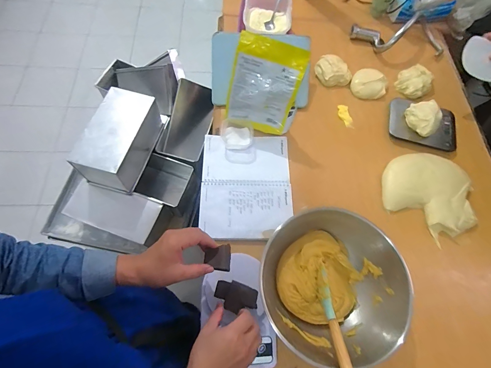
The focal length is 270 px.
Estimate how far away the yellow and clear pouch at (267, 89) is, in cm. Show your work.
Edge pixels: (277, 40), (254, 129)
Physical span ≈ 21.6 cm
Apparent span = √((277 - 254)² + (129 - 40)²) = 92 px
Depth = focal length × physical span / apparent span = 270 × 21.6 / 92 = 63.4 cm
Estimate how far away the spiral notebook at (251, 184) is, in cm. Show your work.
Edge pixels: (257, 136), (257, 240)
Physical span ≈ 24.6 cm
Apparent span = 240 - 136 = 104 px
Depth = focal length × physical span / apparent span = 270 × 24.6 / 104 = 63.9 cm
